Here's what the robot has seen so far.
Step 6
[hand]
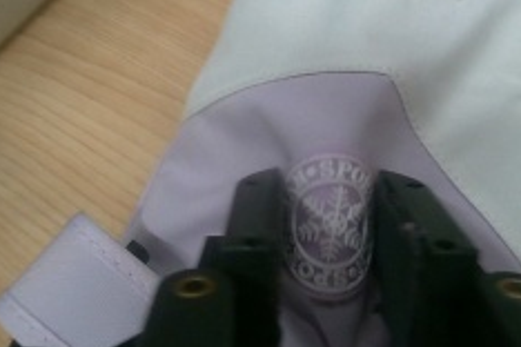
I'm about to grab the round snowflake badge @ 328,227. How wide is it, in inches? 0.7 inches.
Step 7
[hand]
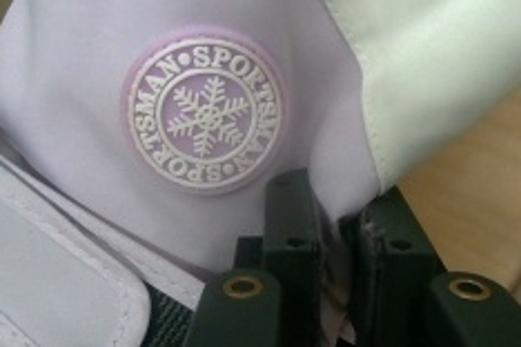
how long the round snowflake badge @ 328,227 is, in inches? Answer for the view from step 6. 1.2 inches.
